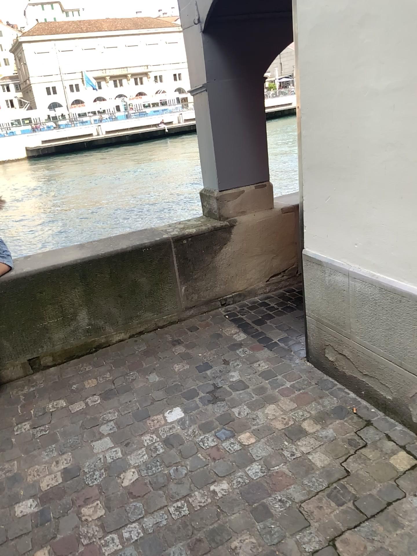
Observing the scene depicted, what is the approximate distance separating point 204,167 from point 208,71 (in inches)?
26.3

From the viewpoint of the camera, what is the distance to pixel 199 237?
351 centimetres

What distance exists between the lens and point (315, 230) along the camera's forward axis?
2.43m

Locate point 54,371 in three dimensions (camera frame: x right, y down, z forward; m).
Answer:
(-1.04, 0.68, 3.13)

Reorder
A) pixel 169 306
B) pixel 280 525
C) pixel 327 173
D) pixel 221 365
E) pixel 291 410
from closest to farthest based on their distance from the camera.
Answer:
pixel 280 525 < pixel 327 173 < pixel 291 410 < pixel 221 365 < pixel 169 306

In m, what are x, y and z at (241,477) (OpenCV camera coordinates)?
(0.15, 0.90, 2.01)

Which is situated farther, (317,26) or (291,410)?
(291,410)

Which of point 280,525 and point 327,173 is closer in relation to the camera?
point 280,525

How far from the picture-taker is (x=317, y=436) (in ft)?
7.17

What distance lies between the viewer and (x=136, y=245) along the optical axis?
3344 mm

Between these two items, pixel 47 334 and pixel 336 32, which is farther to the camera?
pixel 47 334

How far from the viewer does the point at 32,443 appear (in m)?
2.45

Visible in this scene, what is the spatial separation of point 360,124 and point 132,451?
6.06ft

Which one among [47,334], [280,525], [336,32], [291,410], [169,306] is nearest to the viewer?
[280,525]

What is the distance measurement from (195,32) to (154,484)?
2.90 meters

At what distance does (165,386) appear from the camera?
2.78m

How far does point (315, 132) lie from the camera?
7.38 feet

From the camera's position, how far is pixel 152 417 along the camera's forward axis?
251 centimetres

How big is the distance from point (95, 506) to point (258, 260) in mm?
2291

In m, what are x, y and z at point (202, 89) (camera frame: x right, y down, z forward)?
(-0.04, -1.31, 3.31)

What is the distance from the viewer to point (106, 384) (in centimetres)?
289

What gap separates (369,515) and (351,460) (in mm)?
291

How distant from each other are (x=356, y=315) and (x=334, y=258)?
301mm
